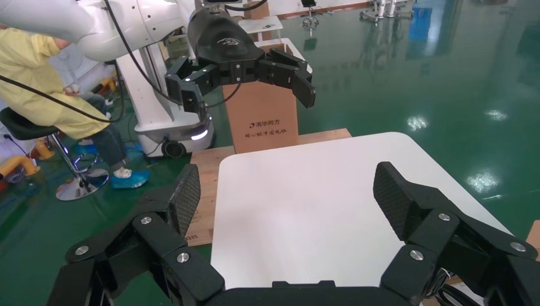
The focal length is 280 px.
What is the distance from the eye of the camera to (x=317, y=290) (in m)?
0.070
